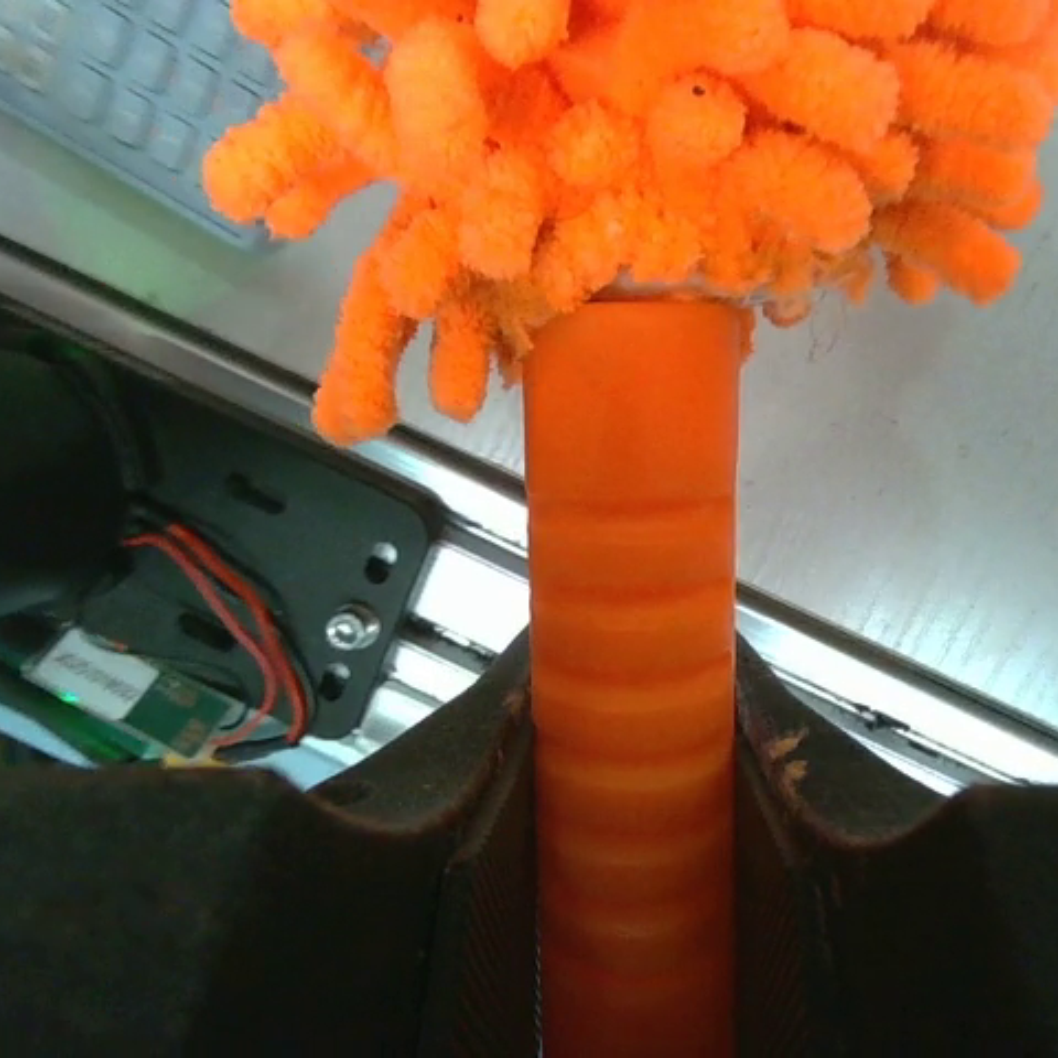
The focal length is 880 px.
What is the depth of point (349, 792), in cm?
7.6
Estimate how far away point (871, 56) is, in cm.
7.3
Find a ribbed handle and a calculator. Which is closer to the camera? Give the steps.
Ribbed handle: at (631, 380), depth ≈ 8.7 cm
Calculator: at (135, 82), depth ≈ 18.8 cm
Compare the depths: 8.7 < 18.8
Answer: ribbed handle
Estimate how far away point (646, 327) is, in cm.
8.6
